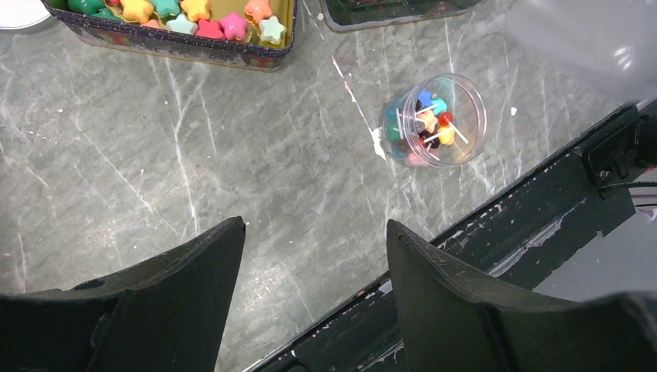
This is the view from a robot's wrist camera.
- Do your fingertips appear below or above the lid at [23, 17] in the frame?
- below
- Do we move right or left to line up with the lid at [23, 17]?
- left
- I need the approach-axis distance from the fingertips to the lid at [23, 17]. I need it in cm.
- 18.0 cm
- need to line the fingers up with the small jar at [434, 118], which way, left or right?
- right
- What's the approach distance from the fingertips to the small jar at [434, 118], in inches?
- 7.3 in
